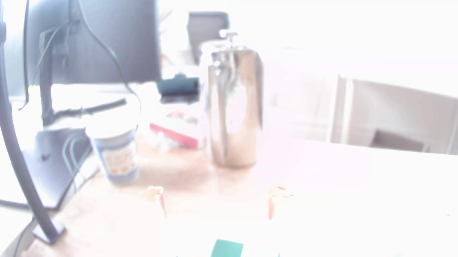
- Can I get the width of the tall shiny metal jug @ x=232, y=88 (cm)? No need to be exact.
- ~9cm
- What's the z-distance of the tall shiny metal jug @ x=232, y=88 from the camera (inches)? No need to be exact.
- ~17in
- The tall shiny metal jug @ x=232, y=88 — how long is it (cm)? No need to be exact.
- ~22cm
